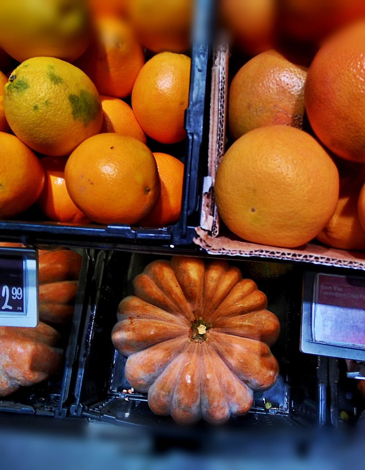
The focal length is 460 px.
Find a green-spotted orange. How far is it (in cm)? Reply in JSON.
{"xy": [52, 105], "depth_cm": 41.4}
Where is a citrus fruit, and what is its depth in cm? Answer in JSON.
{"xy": [276, 186], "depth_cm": 38.1}
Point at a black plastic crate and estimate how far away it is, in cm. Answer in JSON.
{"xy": [134, 405], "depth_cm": 57.3}
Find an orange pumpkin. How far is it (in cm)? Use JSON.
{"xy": [196, 339], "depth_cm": 51.5}
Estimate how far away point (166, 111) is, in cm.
47.9
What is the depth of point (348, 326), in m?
0.445
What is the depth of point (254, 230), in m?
0.402
